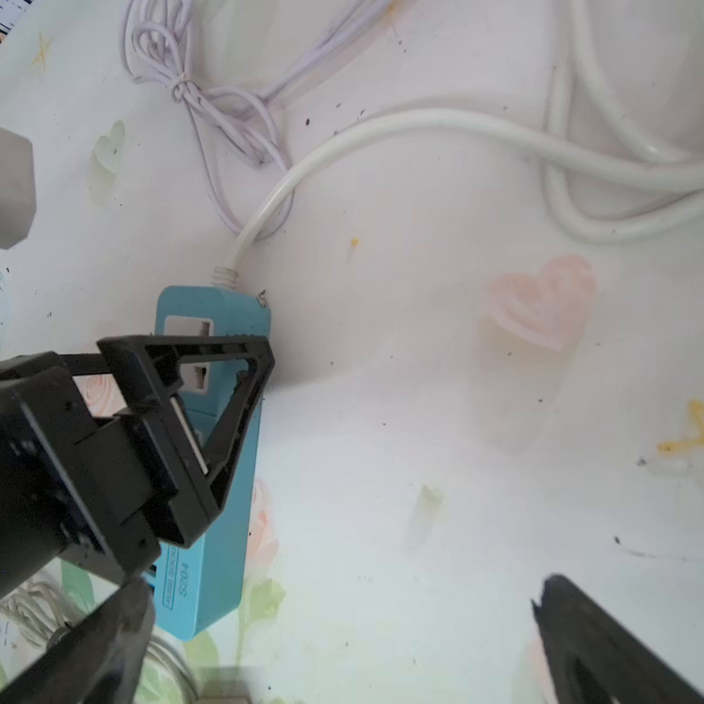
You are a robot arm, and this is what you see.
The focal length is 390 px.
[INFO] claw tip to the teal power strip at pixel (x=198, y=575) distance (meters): 0.12
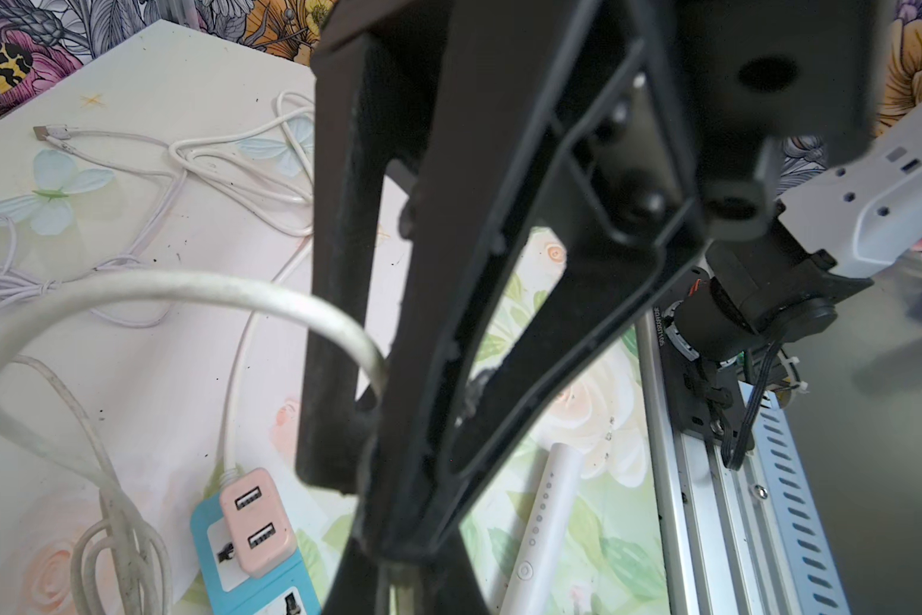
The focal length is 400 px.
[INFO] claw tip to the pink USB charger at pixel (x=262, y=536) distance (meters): 0.15
